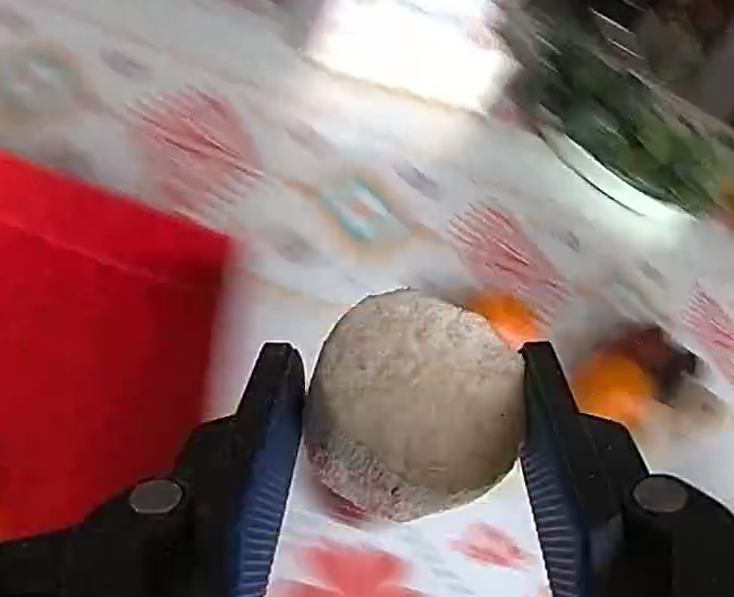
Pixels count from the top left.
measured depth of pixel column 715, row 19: 3072 millimetres
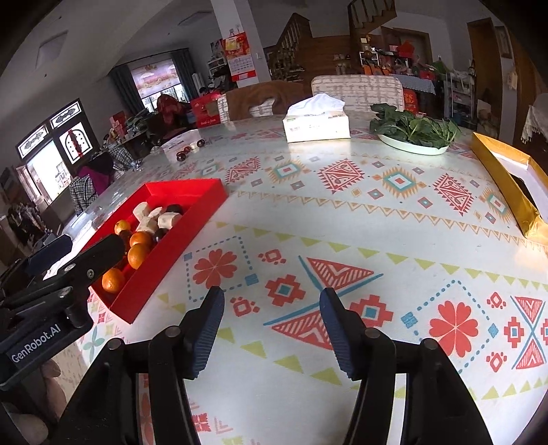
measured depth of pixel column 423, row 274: 157 millimetres
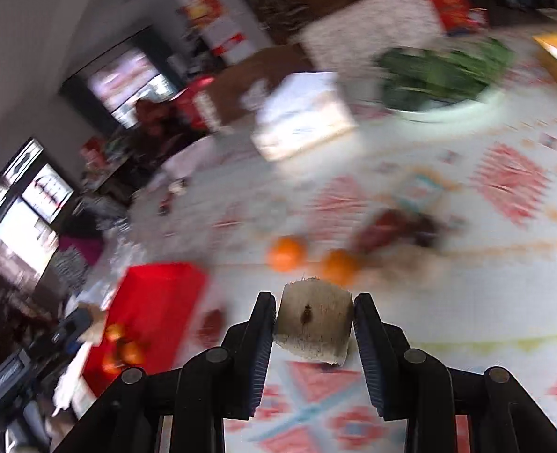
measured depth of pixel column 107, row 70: 4814 millimetres
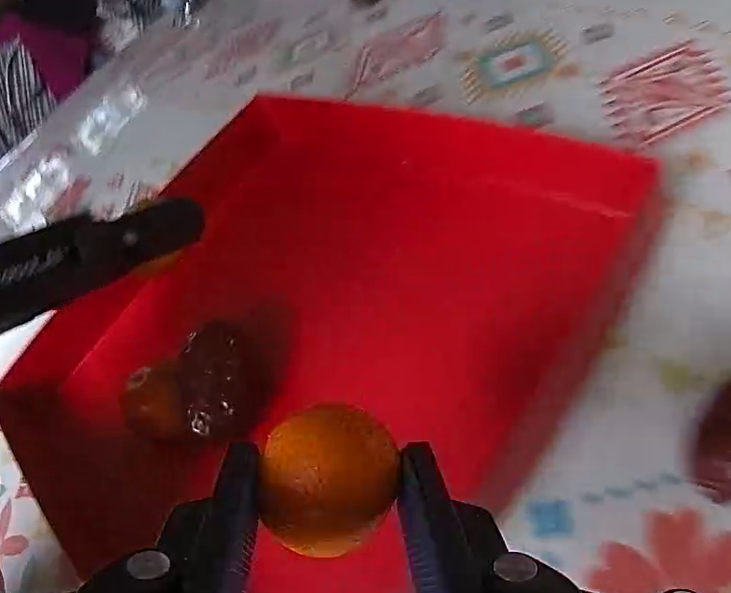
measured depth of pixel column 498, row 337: 203 millimetres
